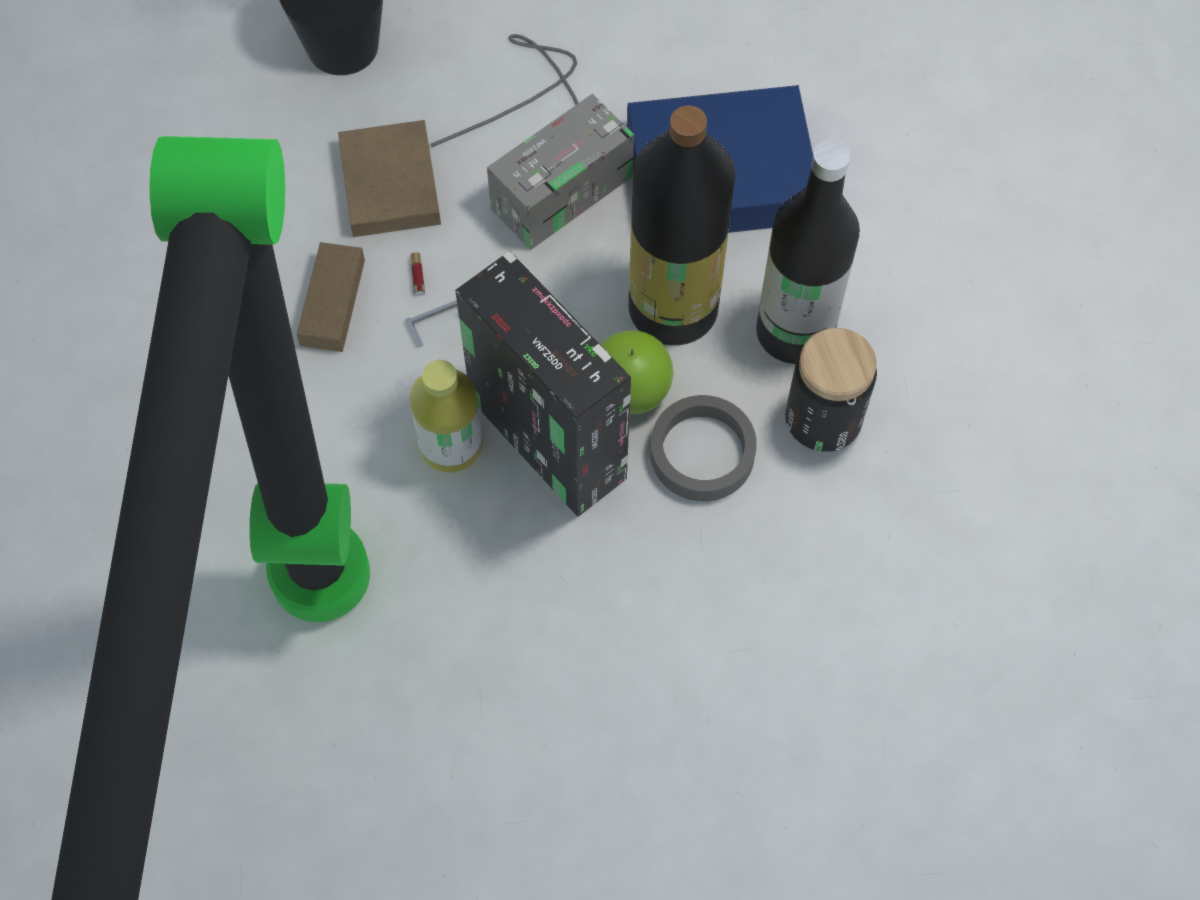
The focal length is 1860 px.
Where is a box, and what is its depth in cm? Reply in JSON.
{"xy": [389, 178], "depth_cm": 183.8}
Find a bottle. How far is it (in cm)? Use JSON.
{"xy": [808, 258], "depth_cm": 160.8}
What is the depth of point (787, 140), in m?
1.832
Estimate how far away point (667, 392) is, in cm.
172.9
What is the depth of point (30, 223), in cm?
184.3
